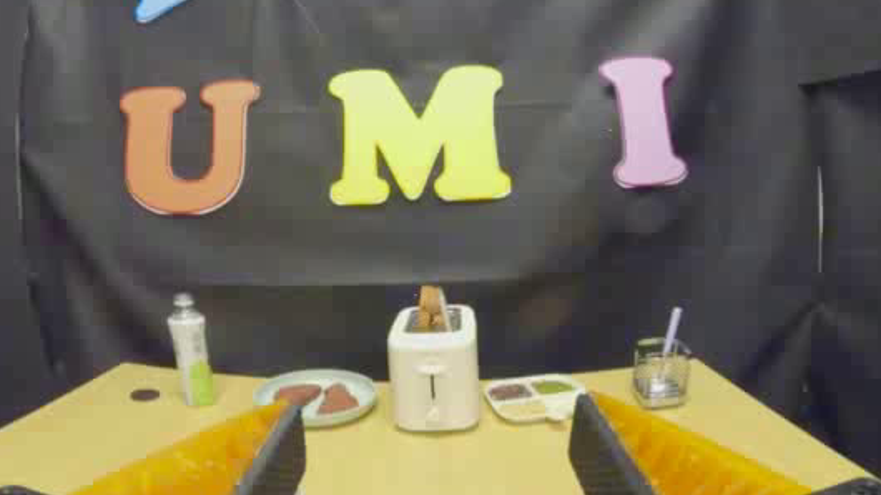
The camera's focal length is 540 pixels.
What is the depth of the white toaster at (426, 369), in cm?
76.7
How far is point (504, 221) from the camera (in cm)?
101.2
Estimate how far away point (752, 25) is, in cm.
100.4
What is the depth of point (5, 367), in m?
0.825
